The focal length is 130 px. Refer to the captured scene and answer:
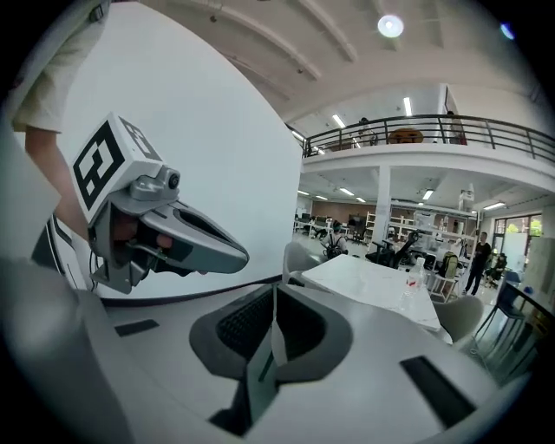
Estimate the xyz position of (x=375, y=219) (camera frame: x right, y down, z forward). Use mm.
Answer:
(2139, -32, 2448)

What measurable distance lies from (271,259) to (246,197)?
0.919m

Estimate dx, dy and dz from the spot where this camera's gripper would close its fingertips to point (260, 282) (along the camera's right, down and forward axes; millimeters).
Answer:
(-215, 782, 1589)

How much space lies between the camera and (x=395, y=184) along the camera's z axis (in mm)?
3223

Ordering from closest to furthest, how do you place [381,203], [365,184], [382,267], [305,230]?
[382,267]
[381,203]
[365,184]
[305,230]

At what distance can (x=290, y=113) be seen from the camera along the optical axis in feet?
14.271

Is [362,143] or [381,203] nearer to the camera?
[381,203]

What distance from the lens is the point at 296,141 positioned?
175.1 cm

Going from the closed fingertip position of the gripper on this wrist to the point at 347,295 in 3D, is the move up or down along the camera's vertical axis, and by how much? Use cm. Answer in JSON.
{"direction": "down", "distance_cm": 27.5}

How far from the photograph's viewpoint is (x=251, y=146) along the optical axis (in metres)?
1.307

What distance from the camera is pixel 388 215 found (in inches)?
90.37

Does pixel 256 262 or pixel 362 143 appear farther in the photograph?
pixel 362 143

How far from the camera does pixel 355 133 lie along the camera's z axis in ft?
9.705

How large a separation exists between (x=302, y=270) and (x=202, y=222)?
1155mm

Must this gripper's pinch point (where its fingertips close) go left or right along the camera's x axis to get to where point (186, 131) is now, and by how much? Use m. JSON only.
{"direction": "left", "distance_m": 0.776}

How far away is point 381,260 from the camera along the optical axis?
187.7 cm

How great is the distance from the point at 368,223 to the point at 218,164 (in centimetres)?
668.0

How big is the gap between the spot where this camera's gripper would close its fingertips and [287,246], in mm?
1015

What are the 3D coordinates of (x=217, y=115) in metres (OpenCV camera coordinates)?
(-0.574, -1.019, 1.001)

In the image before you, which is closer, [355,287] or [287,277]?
[355,287]

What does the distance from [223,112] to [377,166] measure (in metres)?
3.123

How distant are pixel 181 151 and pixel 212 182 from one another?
0.386 meters

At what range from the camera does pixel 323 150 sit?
3.719m

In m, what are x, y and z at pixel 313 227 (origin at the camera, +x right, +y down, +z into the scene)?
(1.788, 0.309, 6.274)

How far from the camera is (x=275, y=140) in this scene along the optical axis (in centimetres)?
149.8

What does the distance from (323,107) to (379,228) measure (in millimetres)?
4285

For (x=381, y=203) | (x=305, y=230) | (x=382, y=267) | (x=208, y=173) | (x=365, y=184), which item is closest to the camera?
(x=382, y=267)
